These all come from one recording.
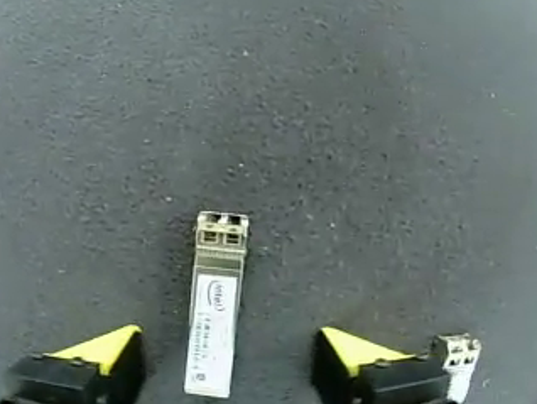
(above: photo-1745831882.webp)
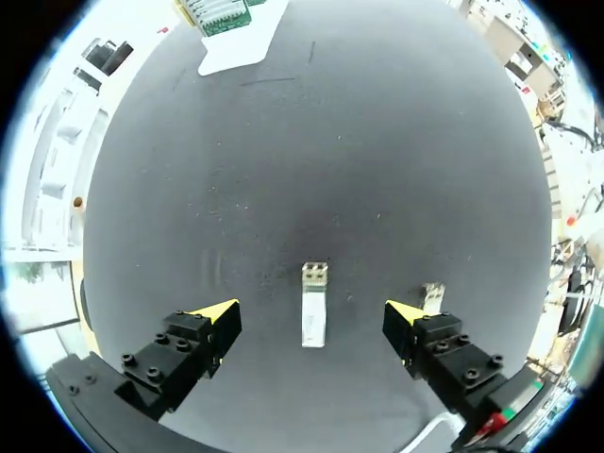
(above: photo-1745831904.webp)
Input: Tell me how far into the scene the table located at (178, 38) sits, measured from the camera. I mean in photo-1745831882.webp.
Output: The table located at (178, 38) sits about 4.4 inches away.
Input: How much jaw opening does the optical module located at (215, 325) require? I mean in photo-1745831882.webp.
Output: Just about 0.5 inches.
